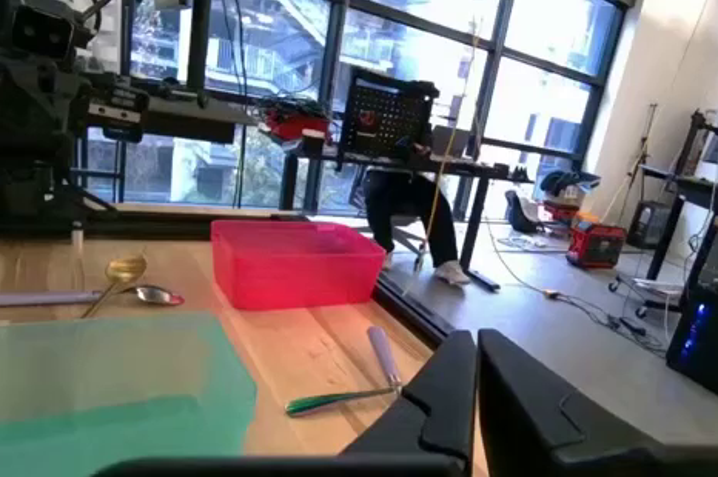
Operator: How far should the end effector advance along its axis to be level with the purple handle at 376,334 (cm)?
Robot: Around 35.9 cm forward.
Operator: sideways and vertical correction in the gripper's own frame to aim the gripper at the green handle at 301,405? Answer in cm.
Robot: Move 11.3 cm left and 19.2 cm down.
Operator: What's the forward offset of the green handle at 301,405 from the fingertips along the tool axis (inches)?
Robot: About 9.4 in along the axis.
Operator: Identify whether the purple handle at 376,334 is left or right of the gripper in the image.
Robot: left
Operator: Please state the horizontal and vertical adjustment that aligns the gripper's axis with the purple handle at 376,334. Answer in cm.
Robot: Go 6.4 cm left and 19.2 cm down.
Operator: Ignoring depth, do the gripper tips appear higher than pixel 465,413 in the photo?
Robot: Yes.
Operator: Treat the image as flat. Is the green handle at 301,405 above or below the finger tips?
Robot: The green handle at 301,405 appears below the finger tips in the image.
